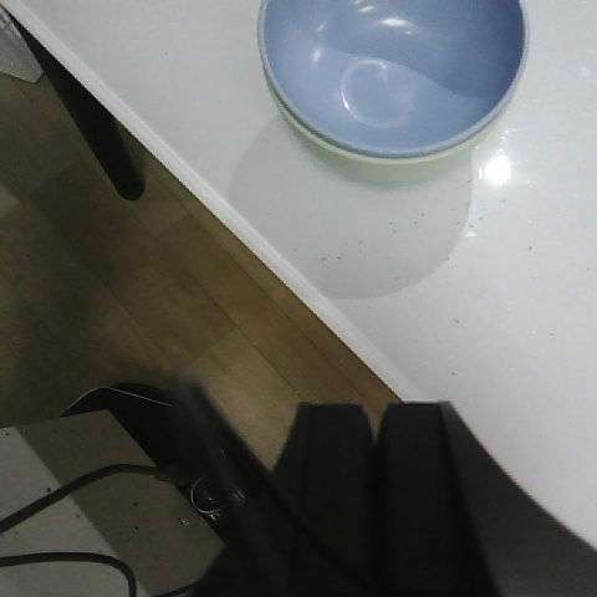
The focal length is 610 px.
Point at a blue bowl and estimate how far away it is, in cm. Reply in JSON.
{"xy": [391, 80], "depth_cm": 35.9}
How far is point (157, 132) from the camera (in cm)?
36.7
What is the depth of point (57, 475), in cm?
66.6
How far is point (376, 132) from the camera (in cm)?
34.7
